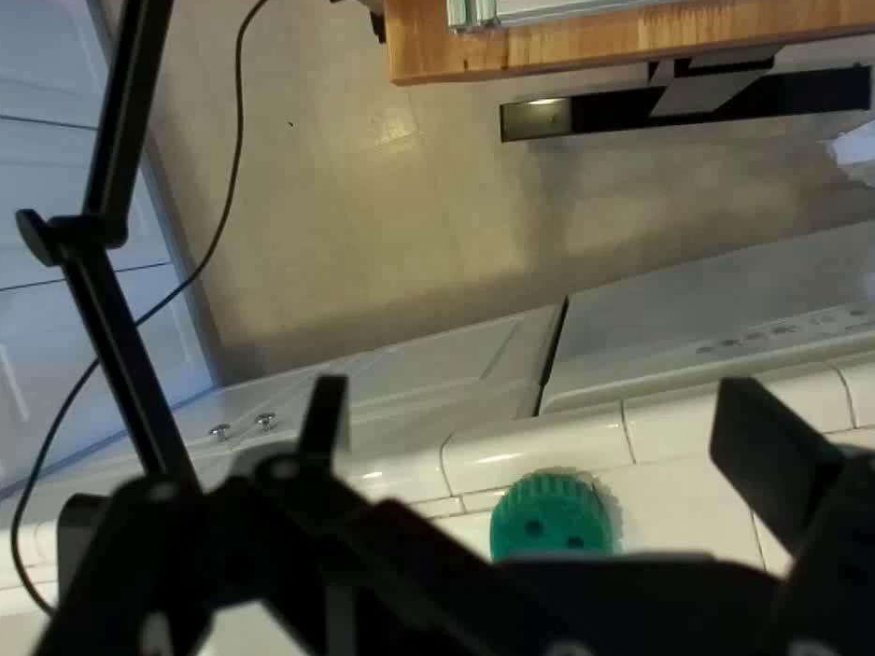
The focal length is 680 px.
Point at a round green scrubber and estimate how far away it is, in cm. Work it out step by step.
Location: (547, 517)
Edge pixels: (491, 517), (605, 512)
Size in pixels = sqrt((605 - 491)^2 + (517 - 512)^2) = 114 px
True size: about 9.1 cm
Depth = focal length * true size / size in pixels = 680 * 9.1 / 114 = 54.3 cm
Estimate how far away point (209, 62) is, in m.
1.674
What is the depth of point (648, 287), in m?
1.223
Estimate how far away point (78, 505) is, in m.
0.355
